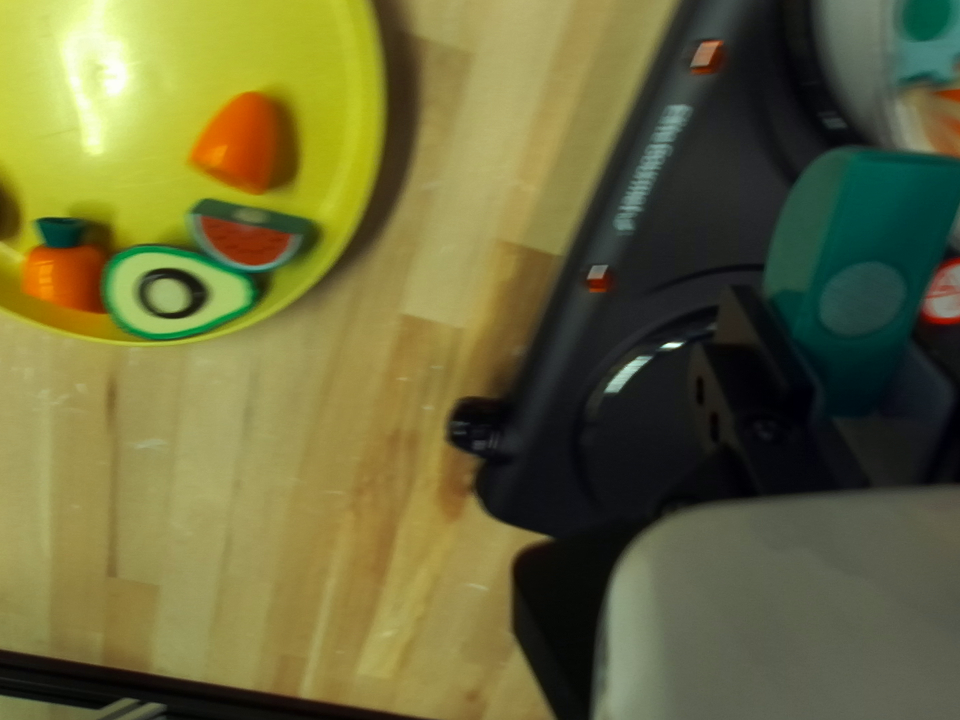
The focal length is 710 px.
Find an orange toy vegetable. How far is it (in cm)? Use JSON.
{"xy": [234, 153], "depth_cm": 31.1}
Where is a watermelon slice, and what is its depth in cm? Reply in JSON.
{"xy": [252, 239], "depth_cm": 33.3}
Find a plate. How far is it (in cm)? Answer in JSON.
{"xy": [74, 89], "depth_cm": 31.8}
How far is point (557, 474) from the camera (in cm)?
36.1
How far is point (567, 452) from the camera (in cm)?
35.5
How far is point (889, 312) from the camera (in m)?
0.130
